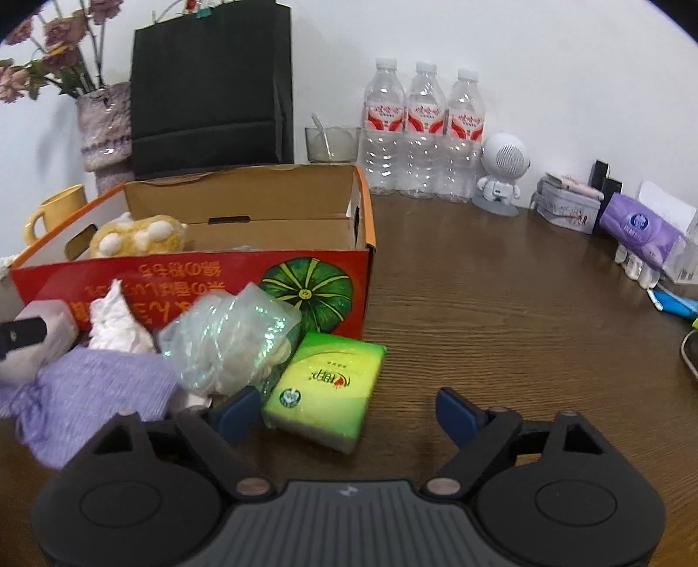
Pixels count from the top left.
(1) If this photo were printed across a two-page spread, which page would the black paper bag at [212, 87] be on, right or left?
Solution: left
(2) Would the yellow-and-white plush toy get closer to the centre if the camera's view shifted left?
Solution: yes
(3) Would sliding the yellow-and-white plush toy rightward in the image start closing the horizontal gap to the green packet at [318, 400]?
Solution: yes
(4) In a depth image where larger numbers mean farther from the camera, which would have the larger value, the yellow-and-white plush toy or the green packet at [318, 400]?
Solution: the yellow-and-white plush toy
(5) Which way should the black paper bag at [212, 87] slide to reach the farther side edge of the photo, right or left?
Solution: right
